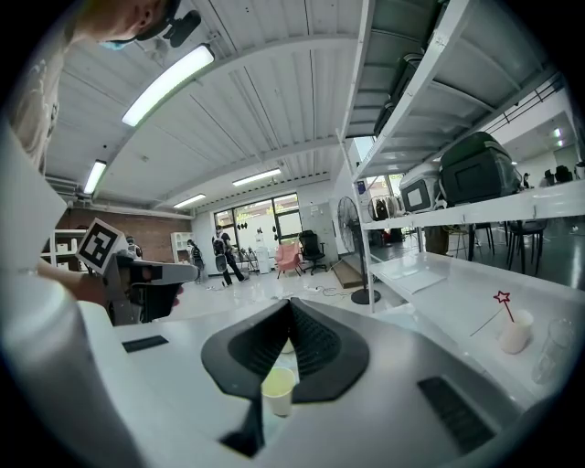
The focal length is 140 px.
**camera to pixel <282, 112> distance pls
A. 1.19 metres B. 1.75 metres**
B

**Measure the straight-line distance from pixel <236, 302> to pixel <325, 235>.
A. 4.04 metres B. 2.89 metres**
B

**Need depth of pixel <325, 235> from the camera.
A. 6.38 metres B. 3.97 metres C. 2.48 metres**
B

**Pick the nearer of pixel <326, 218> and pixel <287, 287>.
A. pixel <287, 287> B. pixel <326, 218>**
A

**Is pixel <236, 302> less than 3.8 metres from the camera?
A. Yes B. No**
A

